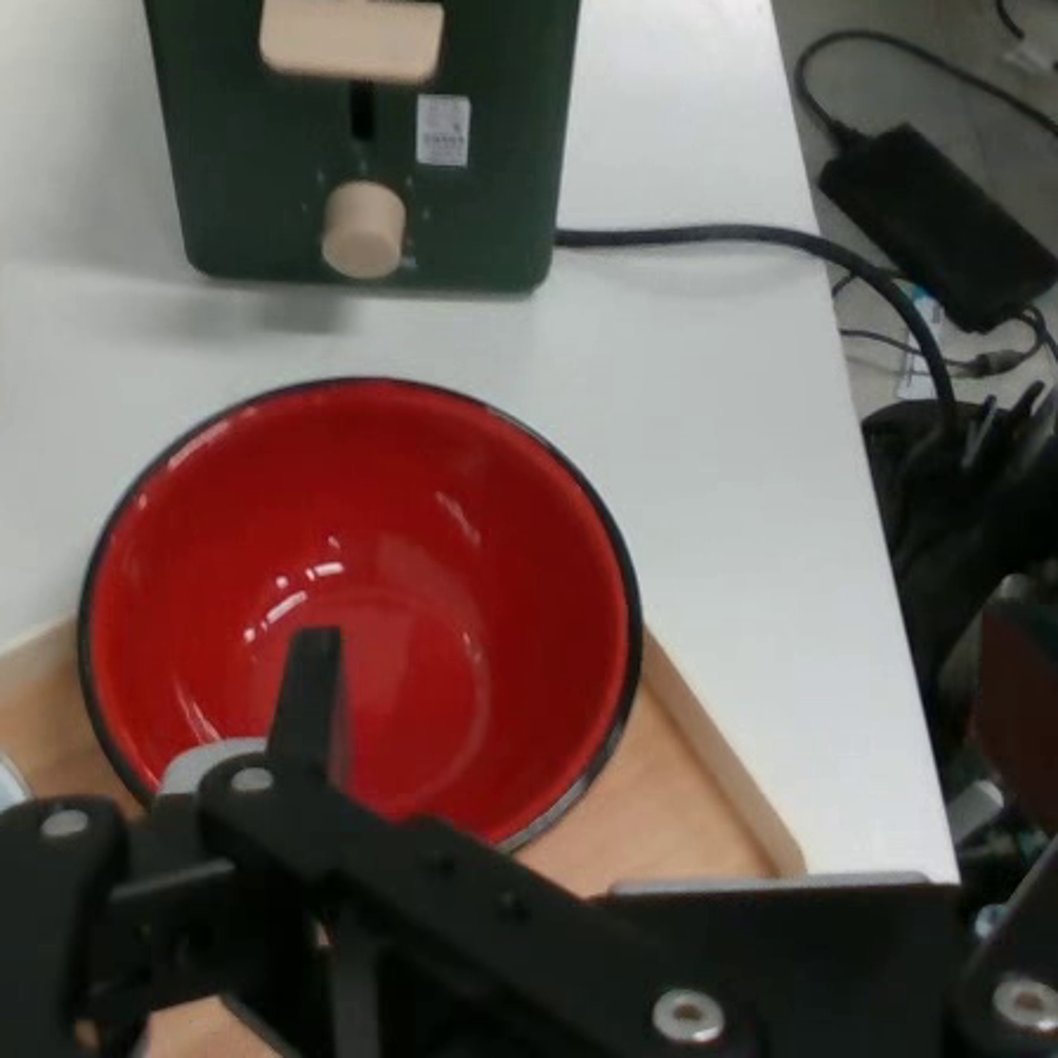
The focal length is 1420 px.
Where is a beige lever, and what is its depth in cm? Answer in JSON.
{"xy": [350, 36], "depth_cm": 39.3}
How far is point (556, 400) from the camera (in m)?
0.51
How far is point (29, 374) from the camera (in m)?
0.51
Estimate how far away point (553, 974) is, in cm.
10.0
